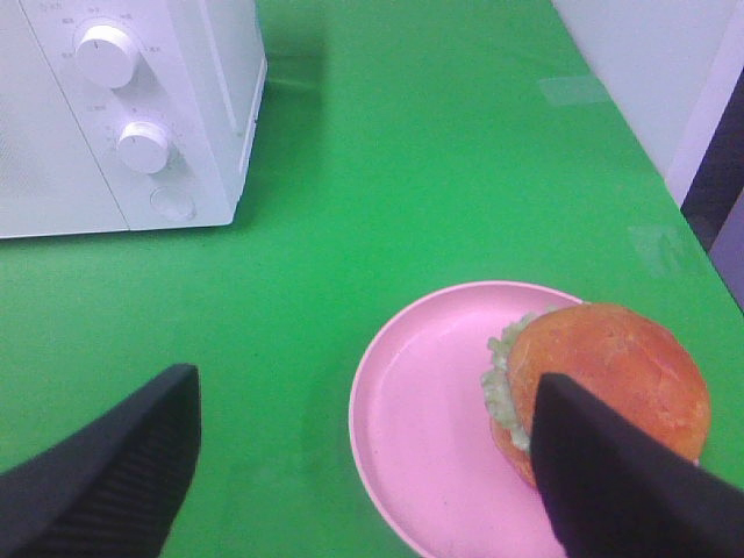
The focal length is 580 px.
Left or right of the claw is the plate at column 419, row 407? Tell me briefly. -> It's right for the plate at column 419, row 407.
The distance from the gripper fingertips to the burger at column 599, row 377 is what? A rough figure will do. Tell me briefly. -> About 0.21 m from the burger at column 599, row 377.
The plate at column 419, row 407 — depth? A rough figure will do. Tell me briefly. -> I'd say 0.39 m.
